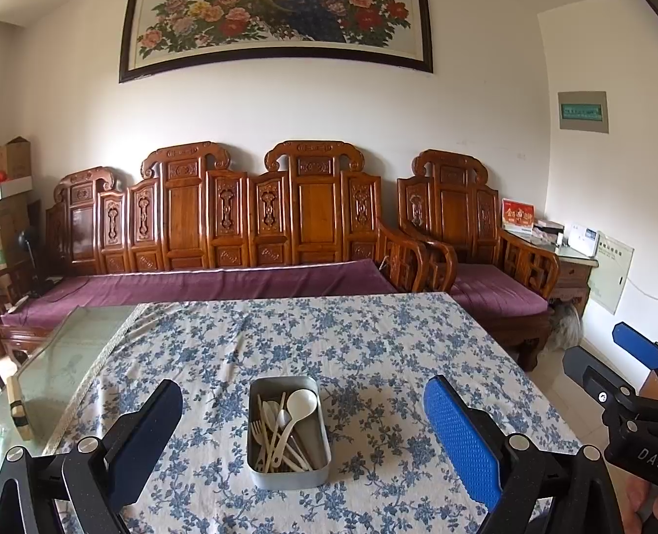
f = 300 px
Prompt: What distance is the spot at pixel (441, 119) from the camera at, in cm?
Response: 154.6 cm

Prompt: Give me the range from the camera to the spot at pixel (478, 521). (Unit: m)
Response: 0.281 m

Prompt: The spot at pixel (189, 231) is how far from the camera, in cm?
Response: 146.4 cm

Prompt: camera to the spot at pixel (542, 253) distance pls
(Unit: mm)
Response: 1283 mm

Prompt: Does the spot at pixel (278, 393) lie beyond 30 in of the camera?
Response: no

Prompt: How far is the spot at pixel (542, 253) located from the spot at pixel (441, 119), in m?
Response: 0.935 m

